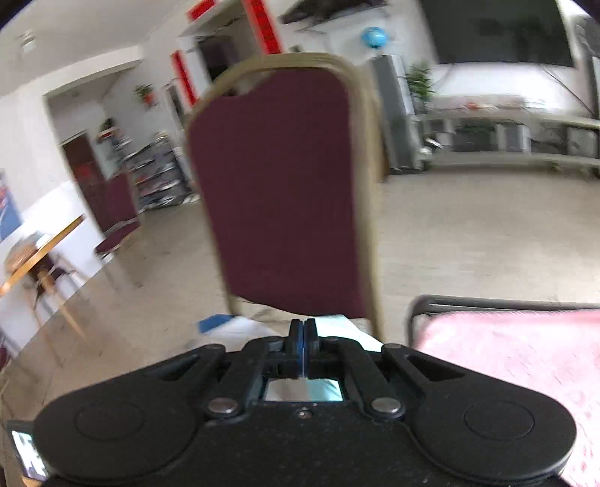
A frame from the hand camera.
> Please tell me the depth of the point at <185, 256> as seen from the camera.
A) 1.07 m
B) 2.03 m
B)
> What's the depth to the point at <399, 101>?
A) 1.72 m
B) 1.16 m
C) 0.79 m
A)
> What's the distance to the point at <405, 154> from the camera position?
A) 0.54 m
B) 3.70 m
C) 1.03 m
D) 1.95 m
D)
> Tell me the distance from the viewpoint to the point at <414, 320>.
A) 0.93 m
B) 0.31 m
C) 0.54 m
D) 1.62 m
C)
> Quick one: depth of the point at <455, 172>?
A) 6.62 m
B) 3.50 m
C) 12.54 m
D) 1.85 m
D)
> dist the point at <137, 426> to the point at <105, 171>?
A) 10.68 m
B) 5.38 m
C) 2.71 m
B)
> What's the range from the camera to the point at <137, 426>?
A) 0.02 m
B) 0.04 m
B)
